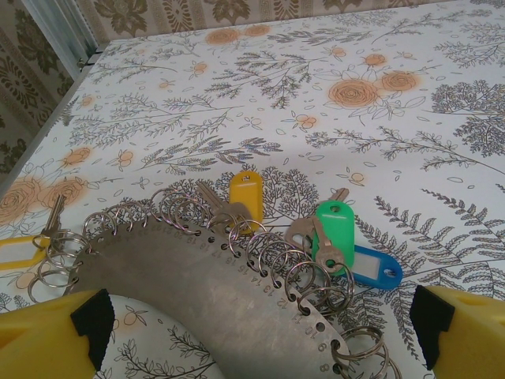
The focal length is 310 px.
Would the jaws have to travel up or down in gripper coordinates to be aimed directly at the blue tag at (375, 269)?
Down.
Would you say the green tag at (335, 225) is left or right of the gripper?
Right.
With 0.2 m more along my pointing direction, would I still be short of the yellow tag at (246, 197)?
No.
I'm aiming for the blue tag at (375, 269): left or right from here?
Right.
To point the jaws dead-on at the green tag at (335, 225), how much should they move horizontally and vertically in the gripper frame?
Right by 0.043 m, down by 0.021 m.
